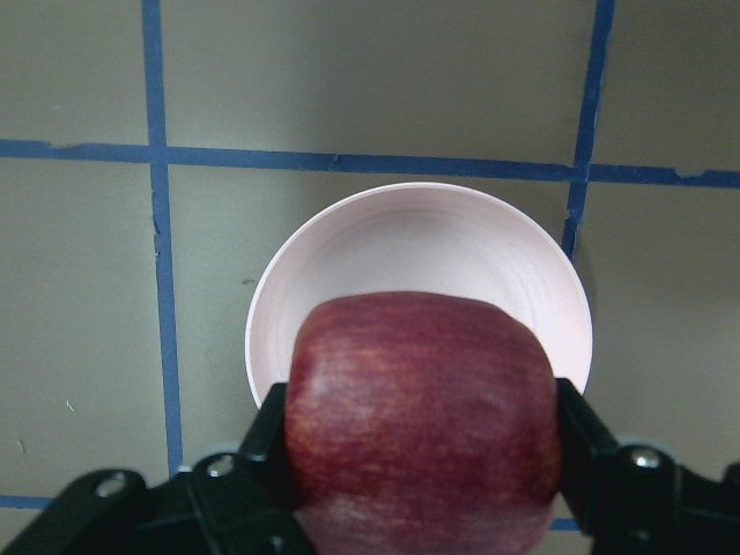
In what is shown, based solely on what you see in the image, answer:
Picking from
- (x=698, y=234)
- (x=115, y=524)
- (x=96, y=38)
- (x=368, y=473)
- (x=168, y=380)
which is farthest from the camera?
(x=168, y=380)

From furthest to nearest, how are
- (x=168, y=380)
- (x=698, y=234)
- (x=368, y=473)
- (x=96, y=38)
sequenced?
(x=168, y=380)
(x=698, y=234)
(x=96, y=38)
(x=368, y=473)

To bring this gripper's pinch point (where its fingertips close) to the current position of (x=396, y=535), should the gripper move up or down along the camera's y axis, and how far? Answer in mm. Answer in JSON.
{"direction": "down", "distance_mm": 19}

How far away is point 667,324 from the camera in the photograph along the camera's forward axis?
333 millimetres

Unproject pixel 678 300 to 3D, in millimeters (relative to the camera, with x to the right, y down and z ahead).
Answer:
(182, 15, 329)

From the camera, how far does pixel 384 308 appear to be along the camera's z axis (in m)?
0.14

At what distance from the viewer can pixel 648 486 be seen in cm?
9.8

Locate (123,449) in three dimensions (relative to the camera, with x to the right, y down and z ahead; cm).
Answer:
(-17.0, 11.6, 35.9)

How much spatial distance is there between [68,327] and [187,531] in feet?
0.94

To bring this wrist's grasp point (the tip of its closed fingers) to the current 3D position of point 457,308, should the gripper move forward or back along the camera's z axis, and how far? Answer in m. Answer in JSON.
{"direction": "back", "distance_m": 0.019}

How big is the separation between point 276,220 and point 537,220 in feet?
0.50

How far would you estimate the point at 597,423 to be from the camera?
0.12 m

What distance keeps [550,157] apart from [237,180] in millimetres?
179

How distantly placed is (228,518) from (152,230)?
265mm

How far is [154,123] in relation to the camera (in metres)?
0.30

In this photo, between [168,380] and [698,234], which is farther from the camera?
[168,380]

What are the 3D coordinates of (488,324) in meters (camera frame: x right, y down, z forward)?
(0.027, 0.012, 0.136)

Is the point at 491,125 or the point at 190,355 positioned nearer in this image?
the point at 491,125

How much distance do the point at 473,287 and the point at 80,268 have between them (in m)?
0.24

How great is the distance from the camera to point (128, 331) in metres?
0.34

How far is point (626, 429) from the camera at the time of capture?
353mm

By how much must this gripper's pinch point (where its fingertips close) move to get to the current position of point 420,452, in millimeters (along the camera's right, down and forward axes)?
(-3, 0, -42)

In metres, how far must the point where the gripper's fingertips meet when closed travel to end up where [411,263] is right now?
0.17

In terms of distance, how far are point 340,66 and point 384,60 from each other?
0.079 feet

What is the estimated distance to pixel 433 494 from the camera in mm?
117

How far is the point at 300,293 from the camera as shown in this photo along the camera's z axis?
1.046 ft

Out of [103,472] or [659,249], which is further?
[659,249]
